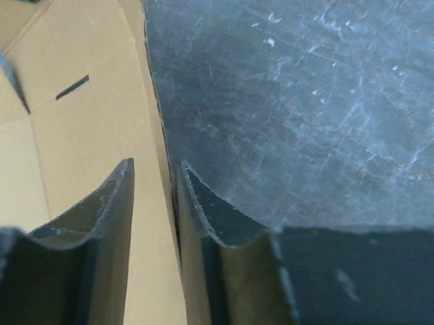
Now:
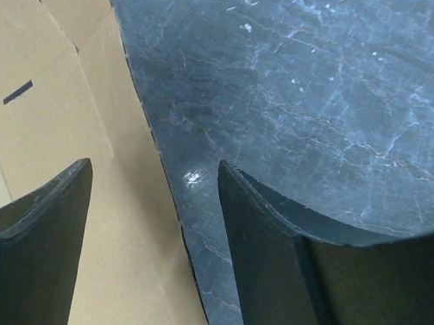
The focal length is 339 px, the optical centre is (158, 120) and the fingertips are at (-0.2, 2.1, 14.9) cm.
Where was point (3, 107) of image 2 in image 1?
[54, 102]
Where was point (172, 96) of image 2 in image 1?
[198, 103]
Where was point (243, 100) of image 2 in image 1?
[266, 109]
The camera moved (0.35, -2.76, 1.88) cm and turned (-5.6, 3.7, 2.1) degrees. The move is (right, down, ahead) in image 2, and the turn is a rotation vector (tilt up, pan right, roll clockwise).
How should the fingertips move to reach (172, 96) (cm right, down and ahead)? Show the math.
Same point in image 1: (198, 103)
Lens distortion: small
Corrected for the turn = (198, 103) rotated by (5.6, -3.7, -2.1) degrees = (175, 69)
Disparity in y = 69 - 96 = -27 px
Pixels from centre = 69 - 120 = -51 px
Depth = (focal length · move down - pixels from centre · move ahead) / disparity = (339 · (-2.76) - (-51) · 1.88) / (-27) = (-935.64 - (-95.88)) / (-27) = -839.76 / (-27) = 31.1 cm
Right of the camera = (x - centre x) · depth / focal length = (172 - 158) · 31.1 / 339 = 1.3 cm
Down from the camera = (y - centre y) · depth / focal length = (96 - 120) · 31.1 / 339 = -2.2 cm
From the fingertips = (right, down, depth) - fingertips = (1.3, -2.2, 31.1) - (-0.2, 2.1, 14.9) = (1.5, -4.3, 16.2) cm
If I closed now, would that point be between the fingertips? no
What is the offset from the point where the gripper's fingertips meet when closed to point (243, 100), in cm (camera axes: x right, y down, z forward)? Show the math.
Same point in image 1: (266, 109)
Lens distortion: small
Corrected for the turn = (266, 109) rotated by (5.6, -3.7, -2.1) degrees = (242, 73)
Disparity in y = 73 - 100 = -27 px
Pixels from centre = 73 - 120 = -47 px
Depth = (focal length · move down - pixels from centre · move ahead) / disparity = (339 · (-2.76) - (-47) · 1.88) / (-27) = (-935.64 - (-88.36)) / (-27) = -847.28 / (-27) = 31.4 cm
Right of the camera = (x - centre x) · depth / focal length = (243 - 158) · 31.4 / 339 = 7.9 cm
Down from the camera = (y - centre y) · depth / focal length = (100 - 120) · 31.4 / 339 = -1.9 cm
From the fingertips = (right, down, depth) - fingertips = (7.9, -1.9, 31.4) - (-0.2, 2.1, 14.9) = (8.1, -4.0, 16.5) cm
If I closed now, would that point be between the fingertips? no
